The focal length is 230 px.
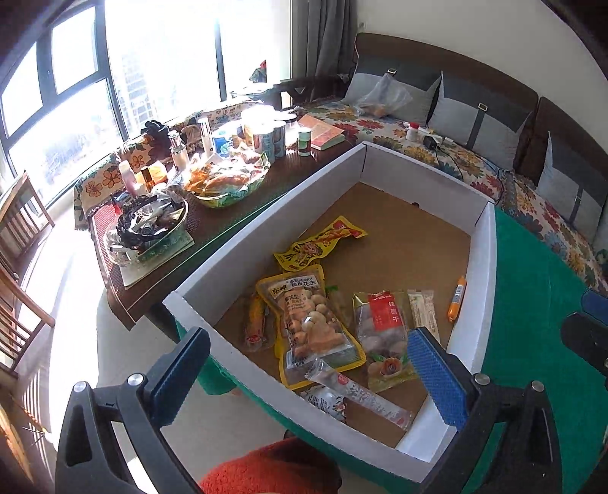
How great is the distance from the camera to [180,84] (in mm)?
1927

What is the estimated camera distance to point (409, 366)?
0.232 m

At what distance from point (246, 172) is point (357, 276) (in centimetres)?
38.5

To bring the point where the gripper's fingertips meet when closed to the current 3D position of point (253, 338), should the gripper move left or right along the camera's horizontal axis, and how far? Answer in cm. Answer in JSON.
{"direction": "left", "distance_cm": 6.9}

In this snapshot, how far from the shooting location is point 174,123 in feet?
2.730

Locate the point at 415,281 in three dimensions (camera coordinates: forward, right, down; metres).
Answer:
(0.351, 0.176, 0.033)

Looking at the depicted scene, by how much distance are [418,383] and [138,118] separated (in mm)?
3209

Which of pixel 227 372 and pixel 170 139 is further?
pixel 170 139

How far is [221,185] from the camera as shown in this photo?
0.523 meters

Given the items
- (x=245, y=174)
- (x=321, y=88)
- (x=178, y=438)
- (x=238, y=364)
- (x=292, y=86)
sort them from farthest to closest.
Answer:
1. (x=321, y=88)
2. (x=292, y=86)
3. (x=178, y=438)
4. (x=245, y=174)
5. (x=238, y=364)

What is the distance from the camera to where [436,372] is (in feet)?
0.251

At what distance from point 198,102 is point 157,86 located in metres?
0.678

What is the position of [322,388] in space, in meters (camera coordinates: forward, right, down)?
(0.224, 0.017, 0.136)

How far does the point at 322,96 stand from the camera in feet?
4.473

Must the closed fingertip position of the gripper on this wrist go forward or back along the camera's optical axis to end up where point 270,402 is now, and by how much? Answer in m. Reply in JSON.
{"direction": "forward", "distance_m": 0.028}

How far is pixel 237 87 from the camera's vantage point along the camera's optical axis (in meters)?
2.348

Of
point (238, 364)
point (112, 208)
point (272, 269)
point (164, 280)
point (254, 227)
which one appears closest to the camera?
point (238, 364)

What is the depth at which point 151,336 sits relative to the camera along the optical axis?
942 millimetres

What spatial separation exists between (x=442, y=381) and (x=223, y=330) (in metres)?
0.286

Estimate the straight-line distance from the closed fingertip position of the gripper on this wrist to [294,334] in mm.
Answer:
129

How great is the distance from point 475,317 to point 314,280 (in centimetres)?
21.6

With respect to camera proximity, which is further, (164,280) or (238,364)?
(164,280)

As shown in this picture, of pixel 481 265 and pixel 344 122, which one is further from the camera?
pixel 344 122

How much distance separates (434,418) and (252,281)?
0.301 meters

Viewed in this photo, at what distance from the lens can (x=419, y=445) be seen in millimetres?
162

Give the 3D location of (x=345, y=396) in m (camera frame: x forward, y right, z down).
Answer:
(0.221, 0.041, 0.146)

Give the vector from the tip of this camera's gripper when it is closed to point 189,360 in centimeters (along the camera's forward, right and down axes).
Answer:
(-4.7, -4.9, 0.7)
